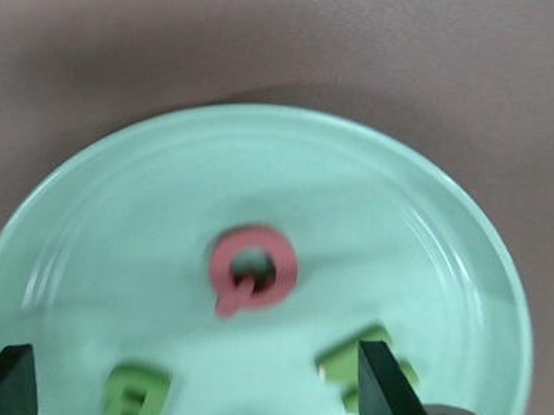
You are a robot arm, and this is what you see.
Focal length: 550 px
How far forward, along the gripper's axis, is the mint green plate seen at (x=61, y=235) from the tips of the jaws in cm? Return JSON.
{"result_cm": 4.2}

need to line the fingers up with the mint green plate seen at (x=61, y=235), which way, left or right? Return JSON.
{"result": "left"}

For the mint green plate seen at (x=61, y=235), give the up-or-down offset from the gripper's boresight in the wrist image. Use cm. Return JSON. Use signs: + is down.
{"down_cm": -2.4}

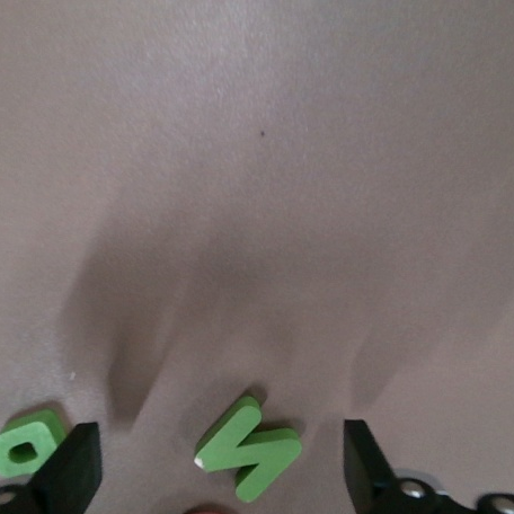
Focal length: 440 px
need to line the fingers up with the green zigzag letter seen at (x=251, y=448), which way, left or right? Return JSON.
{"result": "right"}

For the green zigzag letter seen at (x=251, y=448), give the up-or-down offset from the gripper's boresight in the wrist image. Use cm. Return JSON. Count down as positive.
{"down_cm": 0.4}

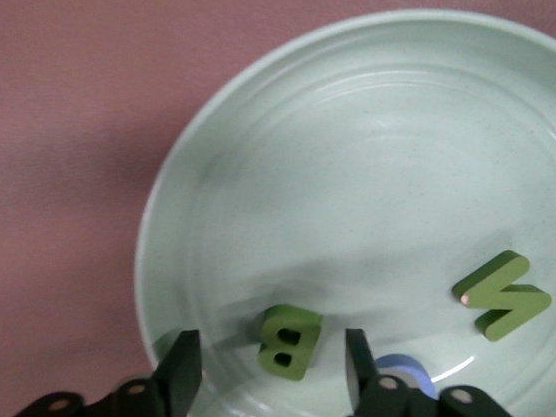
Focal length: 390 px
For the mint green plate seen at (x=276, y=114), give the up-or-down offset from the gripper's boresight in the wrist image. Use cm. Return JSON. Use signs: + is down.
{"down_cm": -9.5}

